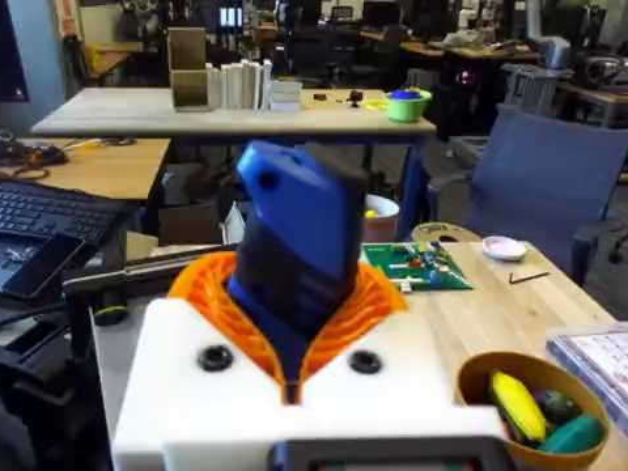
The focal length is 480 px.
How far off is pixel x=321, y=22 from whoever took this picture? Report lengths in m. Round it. 4.4 m
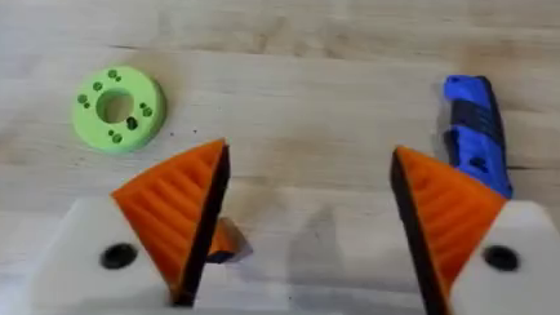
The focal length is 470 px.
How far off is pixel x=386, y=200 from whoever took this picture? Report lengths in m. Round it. 0.5 m
